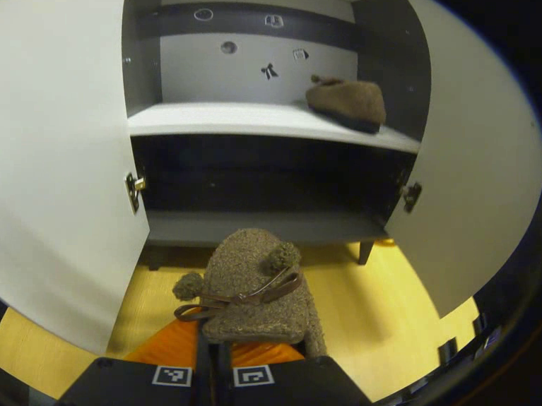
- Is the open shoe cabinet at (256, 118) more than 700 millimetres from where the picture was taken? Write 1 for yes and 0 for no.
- 0
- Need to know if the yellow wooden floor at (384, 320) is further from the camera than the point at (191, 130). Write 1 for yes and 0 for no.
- 1
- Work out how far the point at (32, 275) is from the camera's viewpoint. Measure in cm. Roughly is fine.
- 8 centimetres
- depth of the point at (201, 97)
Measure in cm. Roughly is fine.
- 45 centimetres
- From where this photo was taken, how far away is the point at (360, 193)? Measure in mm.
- 514 millimetres
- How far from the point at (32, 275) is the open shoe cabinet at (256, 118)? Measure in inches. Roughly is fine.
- 13 inches
